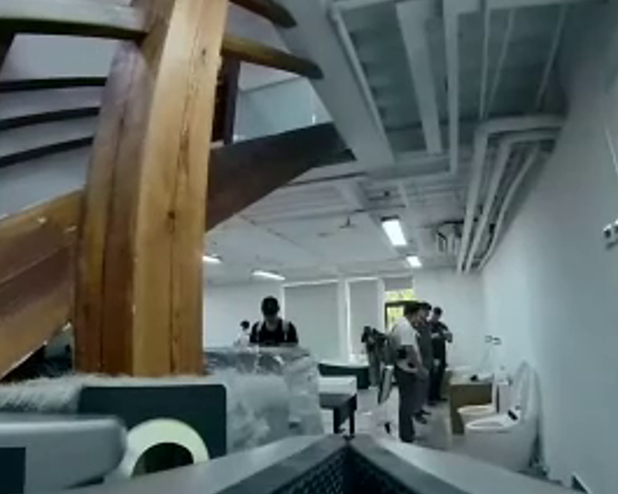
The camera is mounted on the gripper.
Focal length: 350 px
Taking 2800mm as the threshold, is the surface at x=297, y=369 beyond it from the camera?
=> No.
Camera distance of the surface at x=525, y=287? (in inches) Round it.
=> I'd estimate 116in.
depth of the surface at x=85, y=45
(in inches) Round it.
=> The surface at x=85, y=45 sits about 72in away.
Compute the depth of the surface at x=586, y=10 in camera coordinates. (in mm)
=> The camera is 1093mm from the surface at x=586, y=10.
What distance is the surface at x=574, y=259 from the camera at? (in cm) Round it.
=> 168cm, roughly.
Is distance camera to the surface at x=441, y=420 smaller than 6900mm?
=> Yes.
